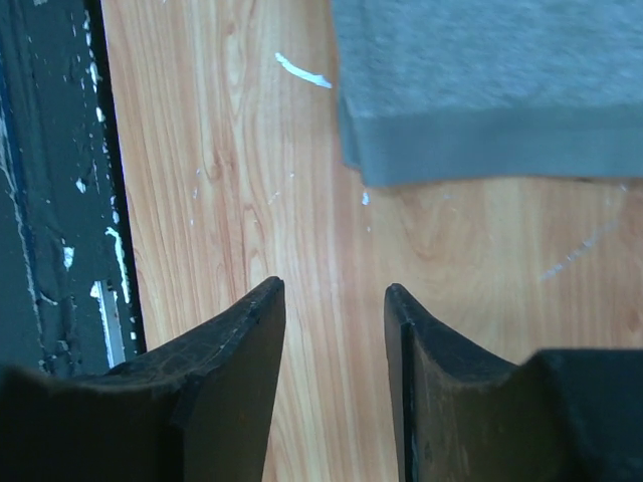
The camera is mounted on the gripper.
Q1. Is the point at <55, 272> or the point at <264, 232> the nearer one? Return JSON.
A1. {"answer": "point at <264, 232>"}

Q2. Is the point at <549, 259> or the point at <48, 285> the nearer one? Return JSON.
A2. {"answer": "point at <549, 259>"}

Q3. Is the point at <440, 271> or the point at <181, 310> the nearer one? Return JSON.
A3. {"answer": "point at <440, 271>"}

